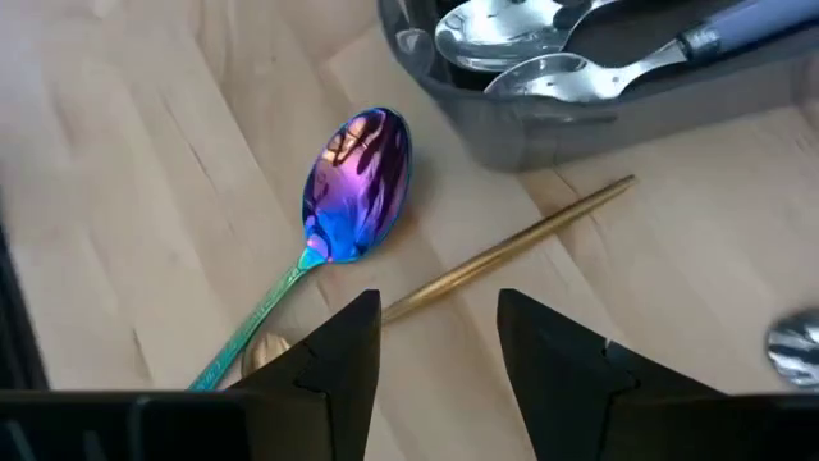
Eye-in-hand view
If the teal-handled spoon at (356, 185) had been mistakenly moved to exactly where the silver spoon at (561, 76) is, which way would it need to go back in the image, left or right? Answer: left
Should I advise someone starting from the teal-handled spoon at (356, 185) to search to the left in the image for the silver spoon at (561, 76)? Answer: no
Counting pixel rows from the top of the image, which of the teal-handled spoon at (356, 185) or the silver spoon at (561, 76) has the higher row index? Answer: the teal-handled spoon
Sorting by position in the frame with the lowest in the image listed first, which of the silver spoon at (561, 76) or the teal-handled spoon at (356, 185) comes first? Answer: the teal-handled spoon
